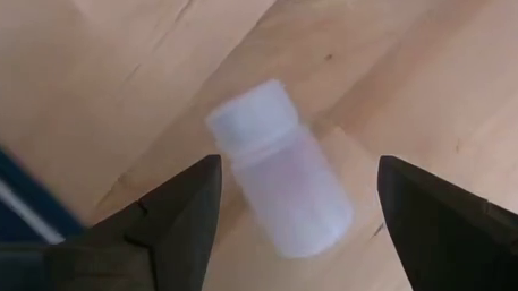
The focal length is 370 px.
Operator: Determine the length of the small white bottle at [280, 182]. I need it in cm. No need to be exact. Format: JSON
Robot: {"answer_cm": 7}
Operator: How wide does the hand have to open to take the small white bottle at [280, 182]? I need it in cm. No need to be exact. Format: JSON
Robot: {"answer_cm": 3}
